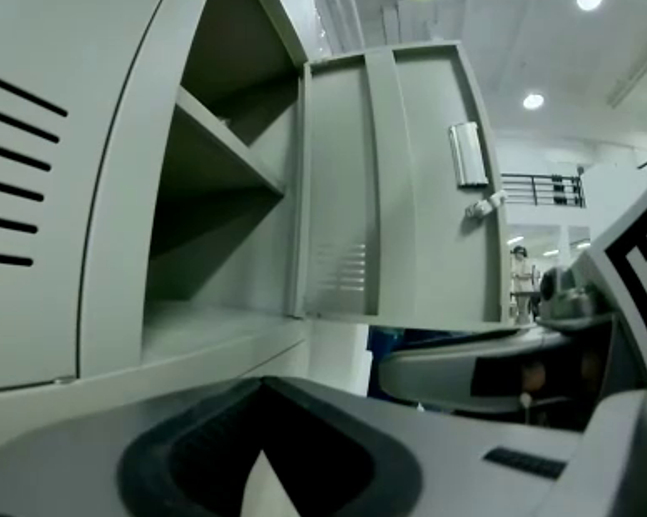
**From where this photo was taken, how far away is point (456,112) (millimeters)?**
About 326 mm

**How far back from the lens is point (326,329) (millimeters)?**
About 397 mm

**Need depth of point (414,130) from the camera. Answer in millimeters.**
About 333 mm

**Next, the distance between point (456,112) and point (326,329). Answer in millimeters.**
About 374 mm

**For point (170,199) and point (162,105), whose distance to the camera is larger?**
Point (170,199)

**Judging by depth only, is point (149,322) nearer to the viewer than point (407,192)? Yes or no?**
Yes

